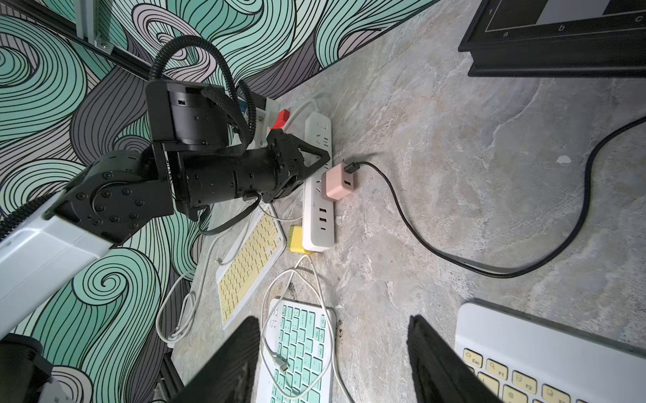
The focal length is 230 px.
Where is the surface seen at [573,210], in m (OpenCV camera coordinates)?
(0.195, 0.008, 0.180)

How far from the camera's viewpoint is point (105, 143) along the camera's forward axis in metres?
0.604

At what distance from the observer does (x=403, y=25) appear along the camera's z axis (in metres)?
0.357

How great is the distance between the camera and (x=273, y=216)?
18.14 inches

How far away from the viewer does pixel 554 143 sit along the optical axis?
19.8 centimetres

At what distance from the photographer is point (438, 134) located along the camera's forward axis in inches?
10.71

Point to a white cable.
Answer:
(279,363)

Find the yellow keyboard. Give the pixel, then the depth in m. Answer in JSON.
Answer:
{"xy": [528, 385], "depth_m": 0.170}

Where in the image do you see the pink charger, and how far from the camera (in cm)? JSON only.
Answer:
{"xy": [338, 182], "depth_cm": 32.8}

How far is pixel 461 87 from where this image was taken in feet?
0.878

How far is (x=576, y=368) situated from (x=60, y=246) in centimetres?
41.8

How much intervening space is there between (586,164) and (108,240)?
0.427m

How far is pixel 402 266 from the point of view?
260mm

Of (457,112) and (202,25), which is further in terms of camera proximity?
(202,25)

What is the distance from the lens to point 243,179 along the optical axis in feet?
0.948

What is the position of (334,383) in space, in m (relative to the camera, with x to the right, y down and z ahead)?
(0.007, 0.213, 0.279)

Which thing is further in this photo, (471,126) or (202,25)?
(202,25)

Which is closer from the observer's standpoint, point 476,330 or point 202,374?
point 202,374

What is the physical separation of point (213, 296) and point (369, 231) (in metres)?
0.470

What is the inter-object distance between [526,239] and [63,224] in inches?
15.73
